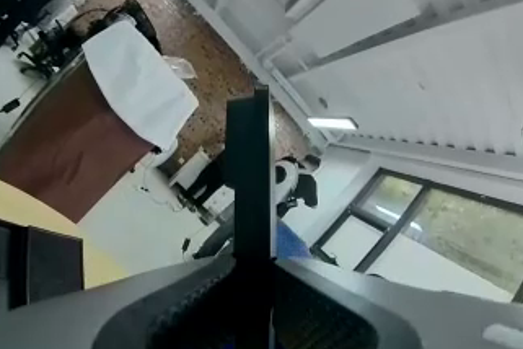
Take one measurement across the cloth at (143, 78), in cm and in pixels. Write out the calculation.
Actual span ≈ 21.8 cm
Edges: (112, 106), (163, 62)
Span in the image = √((163 − 112)² + (106 − 62)²) = 67 px
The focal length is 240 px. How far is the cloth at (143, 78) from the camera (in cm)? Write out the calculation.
Distance from the camera = focal length × actual span ÷ span in the image = 240 × 21.8 ÷ 67 = 78.1 cm
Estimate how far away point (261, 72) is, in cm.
453.5
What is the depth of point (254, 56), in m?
4.504
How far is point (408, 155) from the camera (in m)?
2.971
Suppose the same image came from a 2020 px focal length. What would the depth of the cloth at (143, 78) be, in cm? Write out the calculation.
Distance from the camera = focal length × actual span ÷ span in the image = 2020 × 21.8 ÷ 67 = 657.3 cm
